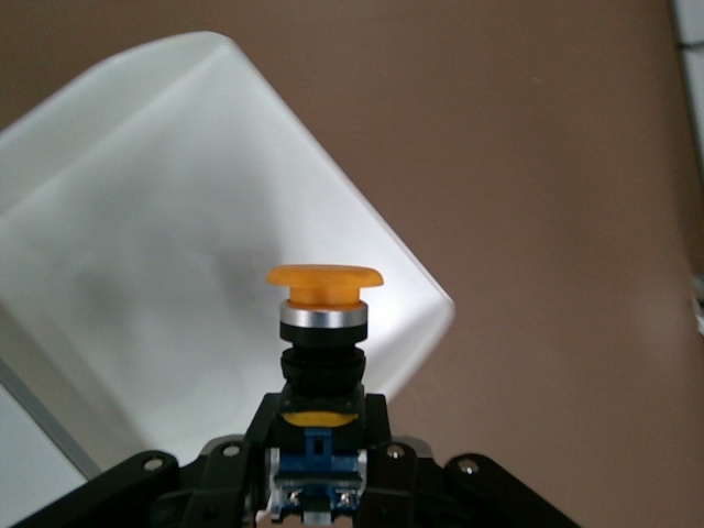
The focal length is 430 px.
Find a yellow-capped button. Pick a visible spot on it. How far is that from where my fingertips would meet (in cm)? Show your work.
Where the fingertips would meet: at (326, 420), depth ~ 16.4 cm
Yellow-capped button: at (319, 285), depth ~ 14.1 cm
Ahead = object depth - fingertip depth = 14.1 - 16.4 = -2.3 cm
Right of the fingertips ~ -0.1 cm
Down from the fingertips ~ -5.3 cm
Total distance = sqrt(ahead**2 + right**2 + down**2) = sqrt((-2.3)**2 + (-0.1)**2 + (-5.3)**2) = 5.8 cm
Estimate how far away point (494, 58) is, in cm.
52.8
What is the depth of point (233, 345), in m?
0.304
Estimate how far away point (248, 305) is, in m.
0.306
